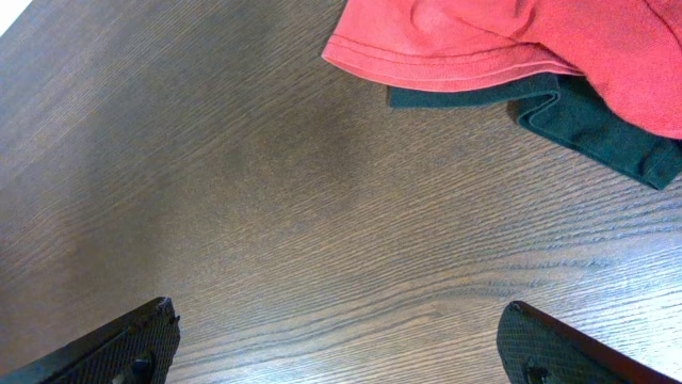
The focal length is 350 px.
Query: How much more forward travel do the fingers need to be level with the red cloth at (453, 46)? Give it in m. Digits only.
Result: 0.152
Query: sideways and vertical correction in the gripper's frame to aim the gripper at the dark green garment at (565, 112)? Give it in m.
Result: right 0.123; up 0.032
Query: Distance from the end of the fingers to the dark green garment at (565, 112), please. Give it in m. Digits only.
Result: 0.173
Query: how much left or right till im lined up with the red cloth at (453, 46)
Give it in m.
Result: right 0.068
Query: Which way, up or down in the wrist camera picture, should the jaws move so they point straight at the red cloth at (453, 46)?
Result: up
